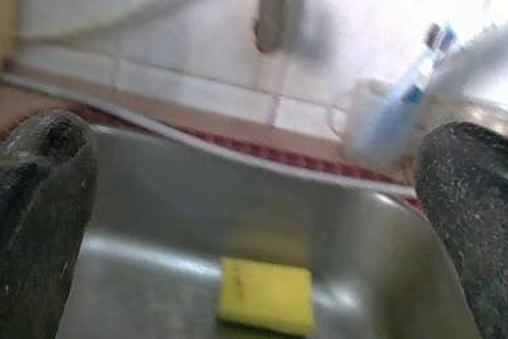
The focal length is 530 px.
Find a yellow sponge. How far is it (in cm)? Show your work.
Pixel: (267, 296)
Opposite edges: (221, 290), (311, 303)
Size in the image = √((311 - 221)² + (303 - 290)²) = 91 px
True size ≈ 9.3 cm
Distance = focal length · true size / size in the image = 530 · 9.3 / 91 = 54.2 cm
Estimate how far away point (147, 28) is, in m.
0.610
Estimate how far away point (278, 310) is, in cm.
53.0
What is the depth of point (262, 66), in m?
0.606
